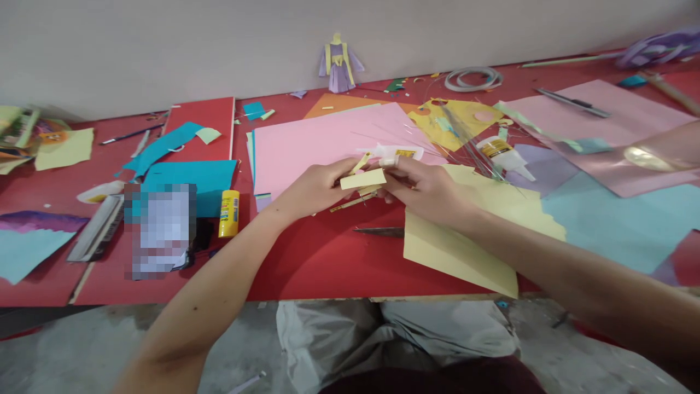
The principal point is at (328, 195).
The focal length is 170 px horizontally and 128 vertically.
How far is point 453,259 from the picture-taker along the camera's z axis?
0.638 ft

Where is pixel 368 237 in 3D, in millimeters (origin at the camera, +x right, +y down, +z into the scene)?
(55, 78, 238)

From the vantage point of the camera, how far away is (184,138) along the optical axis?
35.8cm

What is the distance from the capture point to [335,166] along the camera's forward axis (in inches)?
7.62

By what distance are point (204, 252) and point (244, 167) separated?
0.200 m

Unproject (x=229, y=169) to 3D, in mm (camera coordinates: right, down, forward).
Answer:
(-186, -65, 322)

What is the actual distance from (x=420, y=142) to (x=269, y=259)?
1.149 feet

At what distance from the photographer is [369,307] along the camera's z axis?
0.359m

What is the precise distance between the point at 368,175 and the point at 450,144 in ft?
0.719

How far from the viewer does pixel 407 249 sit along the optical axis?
0.199 meters

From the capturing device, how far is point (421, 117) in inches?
12.98

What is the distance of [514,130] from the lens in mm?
293

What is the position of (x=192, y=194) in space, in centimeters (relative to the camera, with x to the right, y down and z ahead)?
(-20.8, -0.2, 26.2)

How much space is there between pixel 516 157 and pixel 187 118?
2.073 ft

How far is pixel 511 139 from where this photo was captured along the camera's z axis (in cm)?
28.6

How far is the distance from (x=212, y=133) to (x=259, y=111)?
0.121 metres

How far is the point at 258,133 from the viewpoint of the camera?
1.186ft

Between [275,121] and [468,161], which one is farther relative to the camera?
[275,121]

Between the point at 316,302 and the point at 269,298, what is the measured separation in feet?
0.503

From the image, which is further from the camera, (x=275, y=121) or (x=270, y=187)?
(x=275, y=121)
